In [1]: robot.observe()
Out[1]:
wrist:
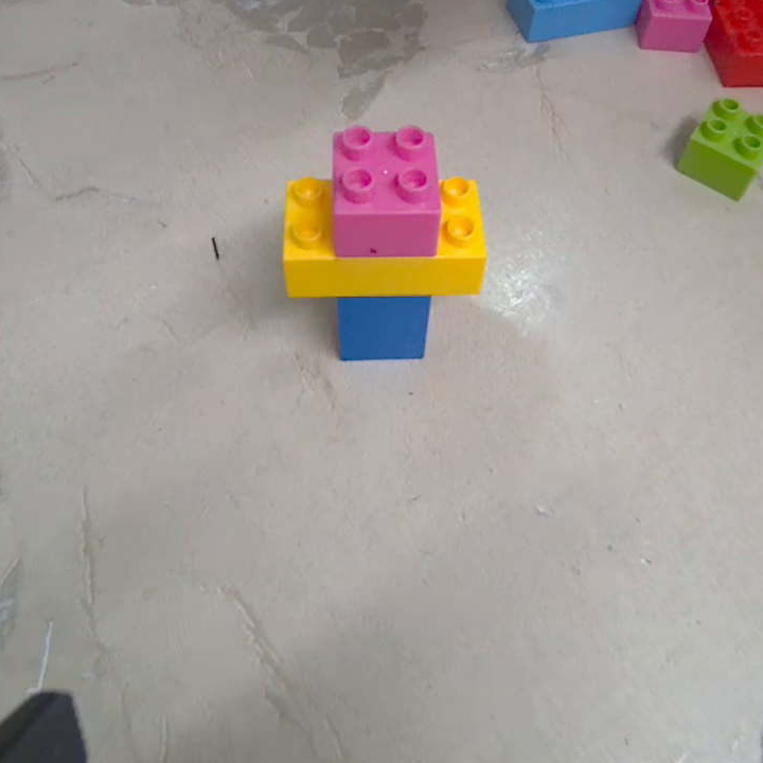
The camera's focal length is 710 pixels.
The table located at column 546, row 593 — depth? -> 0.221 m
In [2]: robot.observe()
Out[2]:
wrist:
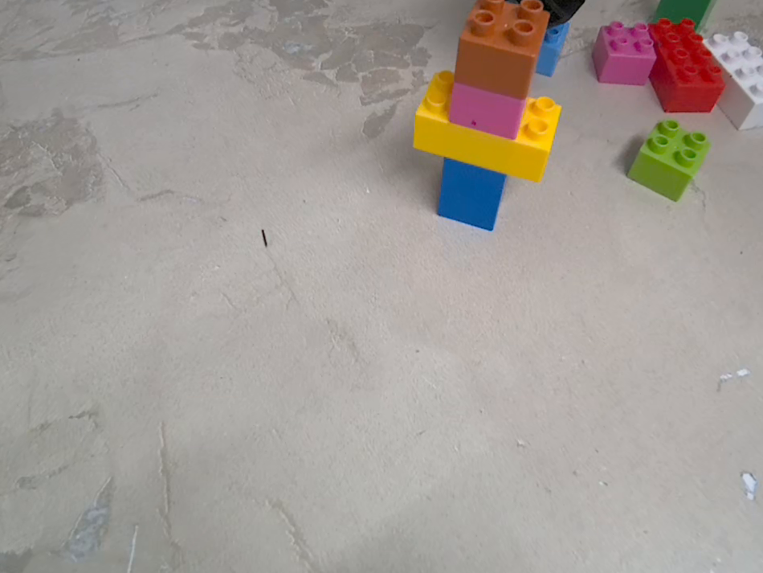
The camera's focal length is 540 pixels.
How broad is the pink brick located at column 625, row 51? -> 0.040 m
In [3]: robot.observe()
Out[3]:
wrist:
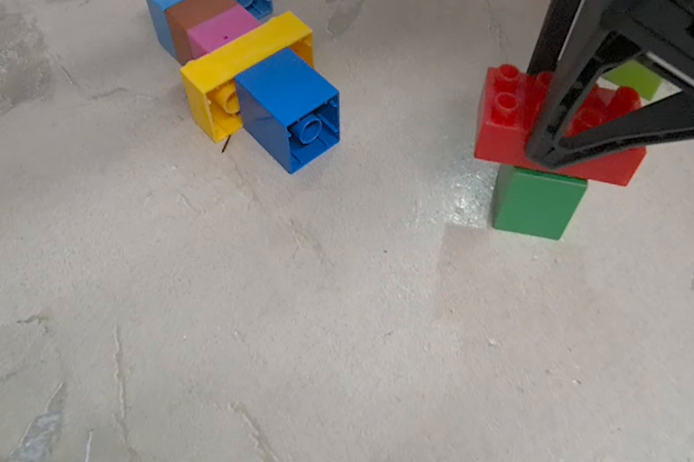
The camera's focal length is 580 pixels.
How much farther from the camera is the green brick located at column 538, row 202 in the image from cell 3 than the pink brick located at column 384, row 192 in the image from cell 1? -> 0.041 m
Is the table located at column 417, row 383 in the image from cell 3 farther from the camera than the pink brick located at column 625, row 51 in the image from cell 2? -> no
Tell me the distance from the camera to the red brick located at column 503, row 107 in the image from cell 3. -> 0.226 m
